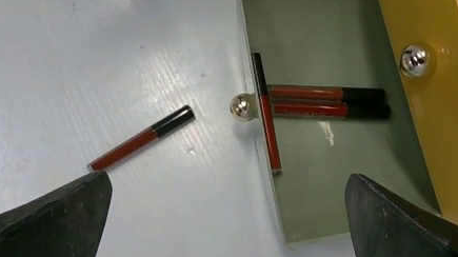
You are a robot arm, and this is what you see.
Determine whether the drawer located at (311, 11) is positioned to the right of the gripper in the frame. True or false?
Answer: True.
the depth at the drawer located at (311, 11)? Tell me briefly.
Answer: Looking through the camera, the drawer located at (311, 11) is about 35.2 cm away.
